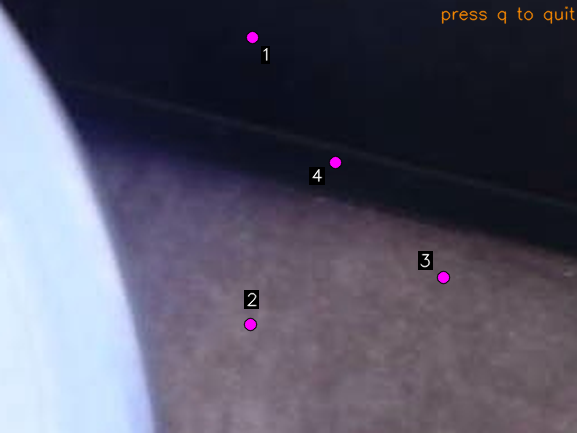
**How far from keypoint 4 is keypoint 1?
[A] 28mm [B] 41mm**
[B] 41mm

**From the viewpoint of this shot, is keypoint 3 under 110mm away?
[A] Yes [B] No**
[B] No

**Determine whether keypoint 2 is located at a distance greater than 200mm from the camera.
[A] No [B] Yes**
[B] Yes

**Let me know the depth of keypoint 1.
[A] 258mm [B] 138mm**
[A] 258mm

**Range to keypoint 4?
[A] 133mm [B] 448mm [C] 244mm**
[C] 244mm

